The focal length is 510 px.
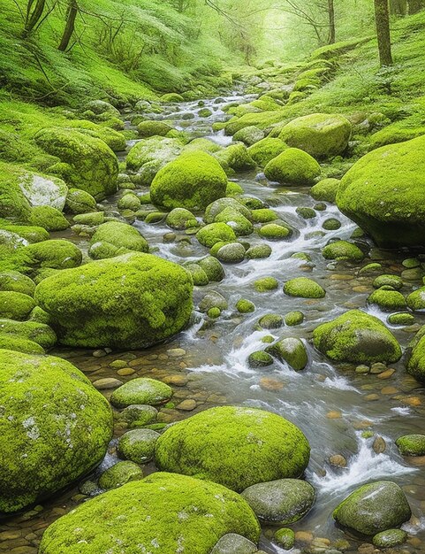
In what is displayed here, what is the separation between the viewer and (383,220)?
24.4 ft

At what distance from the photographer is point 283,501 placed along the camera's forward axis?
11.1 ft

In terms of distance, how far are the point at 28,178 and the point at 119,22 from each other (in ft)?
42.4

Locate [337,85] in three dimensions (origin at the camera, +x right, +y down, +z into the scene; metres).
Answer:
(4.33, -6.64, 17.59)

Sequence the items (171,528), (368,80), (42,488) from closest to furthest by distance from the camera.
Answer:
(171,528)
(42,488)
(368,80)

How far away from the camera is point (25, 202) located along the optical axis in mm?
8773

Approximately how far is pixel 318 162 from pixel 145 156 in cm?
429

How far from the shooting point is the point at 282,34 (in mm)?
44219

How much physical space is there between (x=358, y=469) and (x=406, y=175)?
15.7 feet

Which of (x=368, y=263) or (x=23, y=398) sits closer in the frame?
(x=23, y=398)

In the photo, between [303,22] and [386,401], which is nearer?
[386,401]

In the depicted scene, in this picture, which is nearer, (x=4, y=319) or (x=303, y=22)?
(x=4, y=319)

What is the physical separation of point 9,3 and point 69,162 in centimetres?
1259

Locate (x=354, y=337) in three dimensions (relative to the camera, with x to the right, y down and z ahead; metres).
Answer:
(1.50, 0.64, 5.33)

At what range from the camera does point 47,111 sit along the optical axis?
1511 cm

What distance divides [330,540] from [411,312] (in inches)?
145

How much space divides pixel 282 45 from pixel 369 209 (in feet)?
133

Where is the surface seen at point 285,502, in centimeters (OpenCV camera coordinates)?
(49, 150, 338)

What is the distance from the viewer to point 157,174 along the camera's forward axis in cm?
1056

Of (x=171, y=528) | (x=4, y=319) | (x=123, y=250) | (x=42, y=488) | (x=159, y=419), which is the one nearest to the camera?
(x=171, y=528)

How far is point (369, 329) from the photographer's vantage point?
5.33 m

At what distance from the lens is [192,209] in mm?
10203

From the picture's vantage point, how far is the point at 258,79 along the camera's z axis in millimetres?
28891
